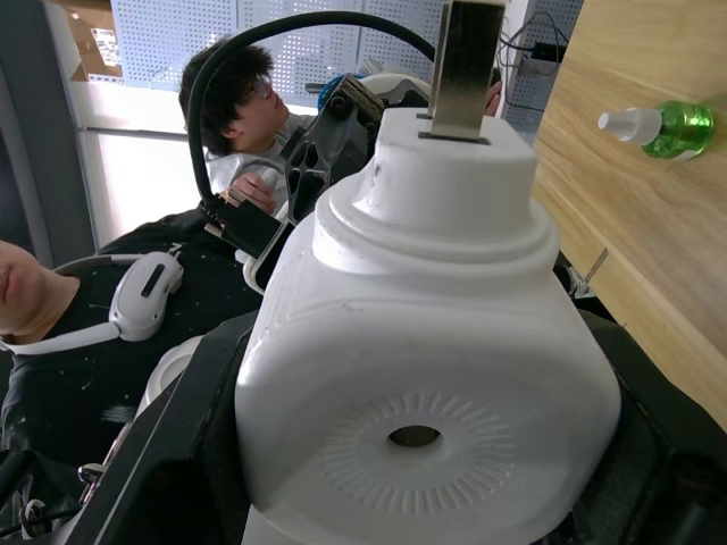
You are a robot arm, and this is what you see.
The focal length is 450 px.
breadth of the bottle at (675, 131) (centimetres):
4
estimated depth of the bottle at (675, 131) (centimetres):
35
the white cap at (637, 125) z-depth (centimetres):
35
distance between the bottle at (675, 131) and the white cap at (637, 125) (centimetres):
3
